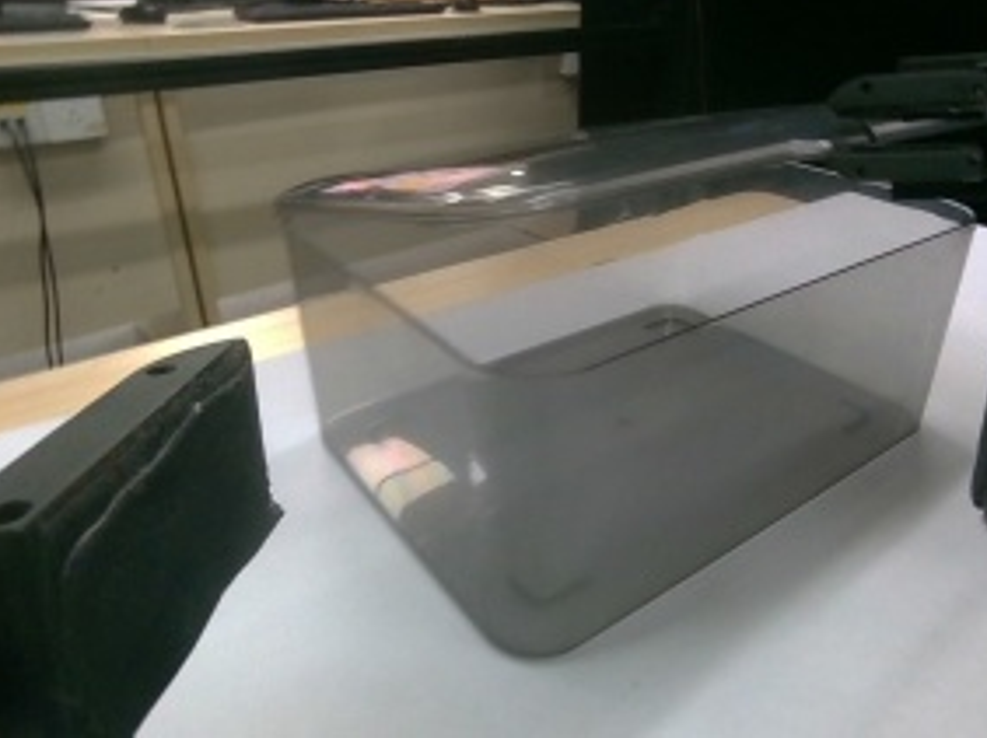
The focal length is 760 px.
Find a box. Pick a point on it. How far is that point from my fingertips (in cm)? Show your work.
Where the fingertips would meet: pixel (608, 369), depth ≈ 11.4 cm
Box: pixel (673, 348), depth ≈ 20.0 cm
Forward = object depth − fingertip depth = 20.0 − 11.4 = 8.6 cm
Right of the fingertips ≈ 2.5 cm
Down from the fingertips ≈ 0.0 cm
Distance = √(forward² + right² + down²) = √(8.6² + 2.5² + 0.0²) = 9.0 cm
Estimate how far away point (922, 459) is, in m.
0.314
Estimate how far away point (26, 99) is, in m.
0.885
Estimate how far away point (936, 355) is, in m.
0.307
